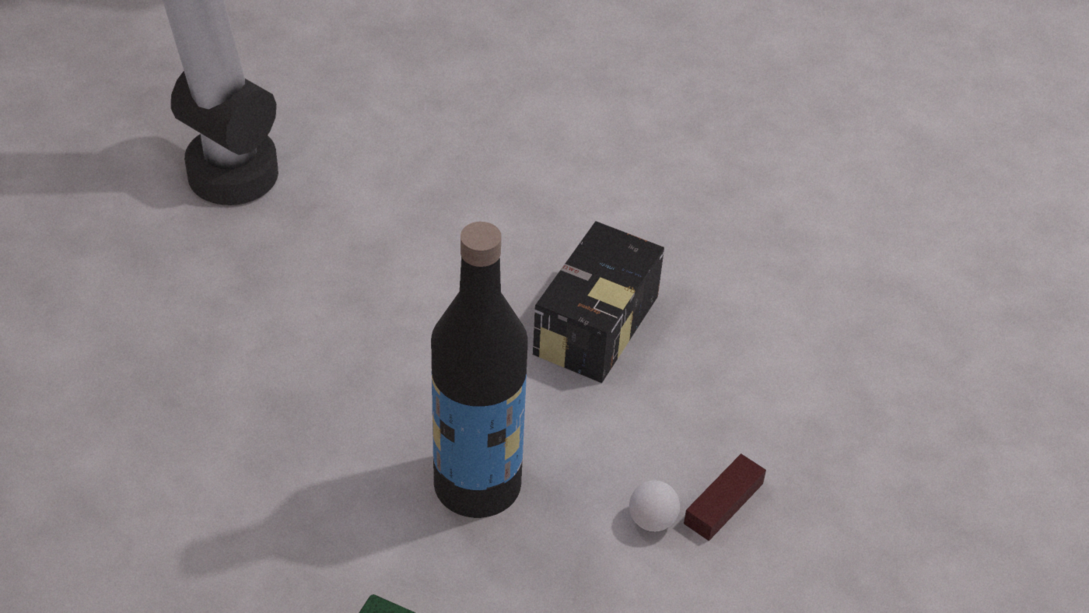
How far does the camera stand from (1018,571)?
137.6 centimetres

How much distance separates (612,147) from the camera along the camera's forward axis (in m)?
1.72

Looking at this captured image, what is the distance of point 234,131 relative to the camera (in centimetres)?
156.7

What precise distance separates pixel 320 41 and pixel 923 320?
73.0 centimetres

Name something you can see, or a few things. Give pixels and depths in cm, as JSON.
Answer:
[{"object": "bottle", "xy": [478, 386], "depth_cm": 126.3}, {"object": "block", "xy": [724, 497], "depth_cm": 139.1}]

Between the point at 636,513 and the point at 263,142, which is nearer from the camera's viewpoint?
the point at 636,513

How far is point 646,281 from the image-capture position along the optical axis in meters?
1.51

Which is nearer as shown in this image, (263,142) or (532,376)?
(532,376)

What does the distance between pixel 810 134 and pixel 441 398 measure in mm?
634

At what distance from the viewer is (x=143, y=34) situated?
1.81m

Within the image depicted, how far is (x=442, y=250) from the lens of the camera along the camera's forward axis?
63.21 inches

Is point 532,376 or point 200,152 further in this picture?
point 200,152

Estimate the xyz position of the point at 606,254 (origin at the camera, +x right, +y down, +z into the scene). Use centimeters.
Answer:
(5.7, -4.8, 151.3)

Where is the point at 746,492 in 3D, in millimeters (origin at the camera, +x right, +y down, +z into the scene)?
(173, 159, 1399)

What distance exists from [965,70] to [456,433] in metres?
0.83

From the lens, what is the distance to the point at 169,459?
1.42 m

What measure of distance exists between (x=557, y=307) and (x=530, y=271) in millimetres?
133

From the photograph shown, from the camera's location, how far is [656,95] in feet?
5.83
